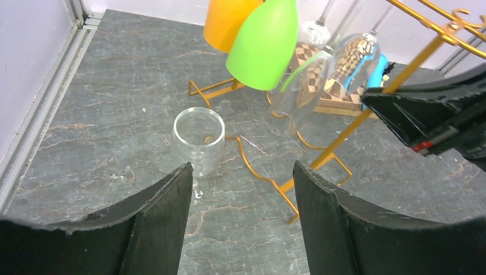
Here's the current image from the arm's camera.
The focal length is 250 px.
[request] The gripper must shift which way to line up with the rack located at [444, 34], left or right?
[reply] right
